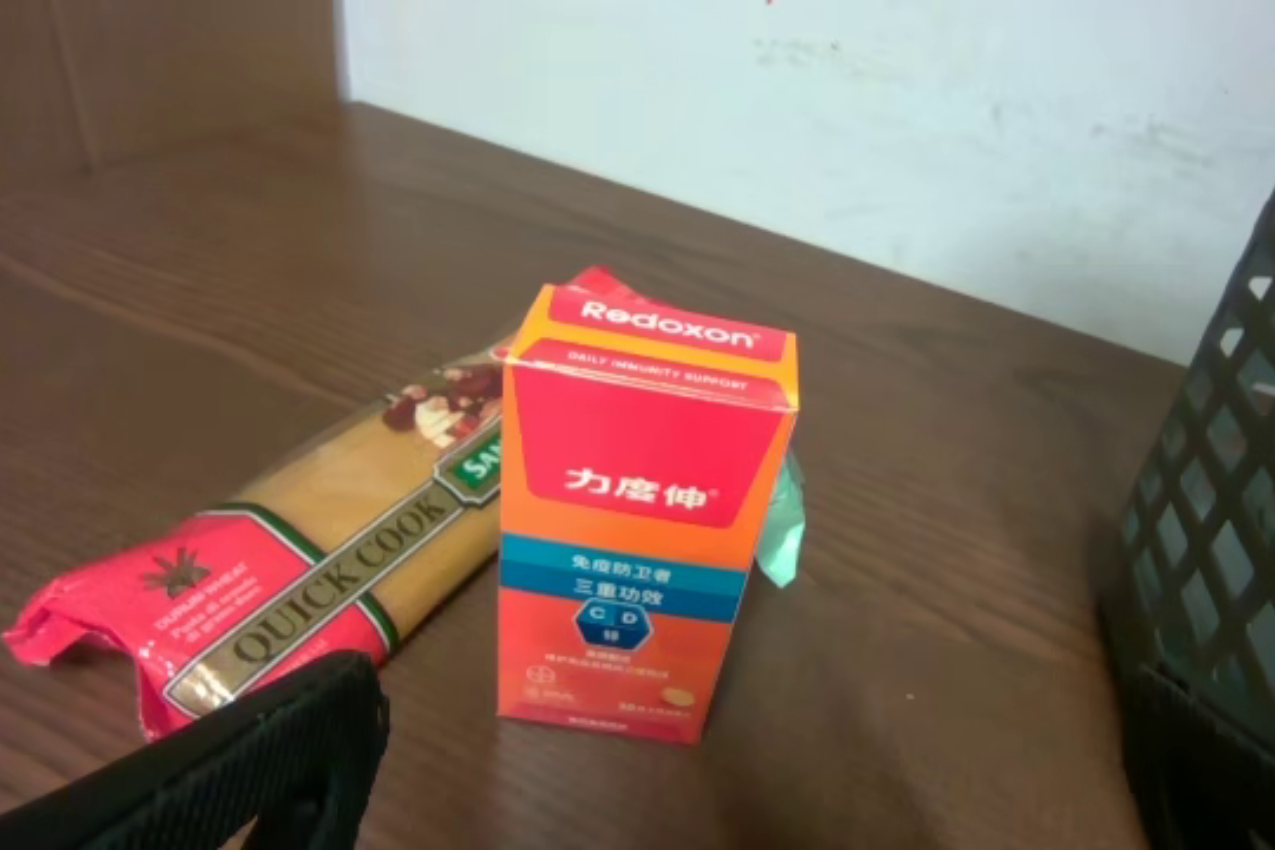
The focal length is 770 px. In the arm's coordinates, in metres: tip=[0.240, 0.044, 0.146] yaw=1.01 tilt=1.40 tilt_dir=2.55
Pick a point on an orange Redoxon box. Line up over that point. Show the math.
Orange Redoxon box: at (650, 397)
Going straight down, the gripper lands: below the picture
Offset right in the picture ≈ -0.019 m
Offset up in the picture ≈ 0.089 m
Picture right, in the arm's axes = (cos(yaw), sin(yaw)) = (cos(1.01), sin(1.01)) = (0.532, 0.847)
Picture up, in the arm's axes = (-sin(yaw), cos(yaw)) = (-0.847, 0.532)
Move = offset right × picture right + offset up × picture up = -0.019 × (0.532, 0.847) + 0.089 × (-0.847, 0.532) = (-0.085, 0.031) m
Target = tip + move = (0.240, 0.044) + (-0.085, 0.031) = (0.155, 0.075) m
Distance to move = √((-0.085)² + 0.031²) = 0.090 m
Lined up before the move (within 0.02 m)? 0.090 ≥ 0.02, so no
